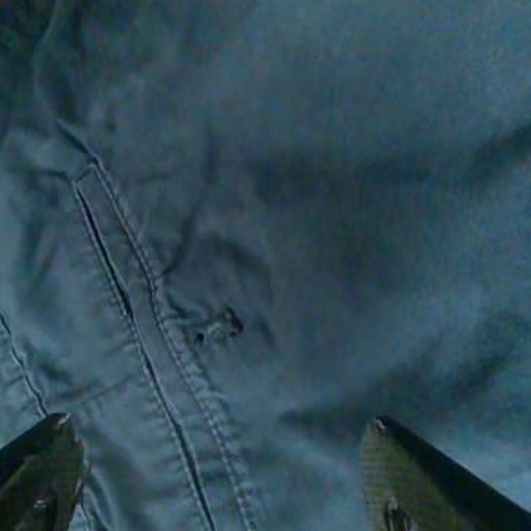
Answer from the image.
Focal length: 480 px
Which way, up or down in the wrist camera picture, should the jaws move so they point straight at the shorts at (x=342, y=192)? up
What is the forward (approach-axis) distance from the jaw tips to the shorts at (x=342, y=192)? 6.4 centimeters
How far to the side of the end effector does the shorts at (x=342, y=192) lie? 3.6 centimeters right
